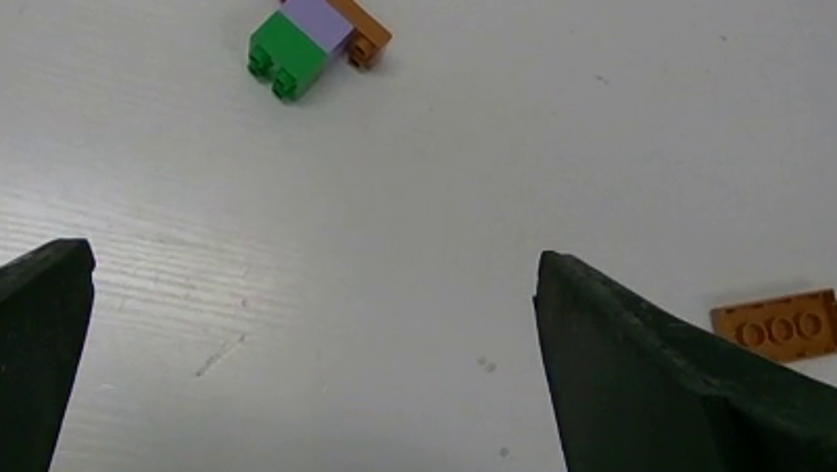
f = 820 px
Direction to move the gripper sideways, toward the purple lego located at (307,9): left.
camera-frame move from the green lego located at (289,57) to the orange-brown lego located at (372,36): 3.8 cm right, 1.1 cm up and 0.9 cm forward
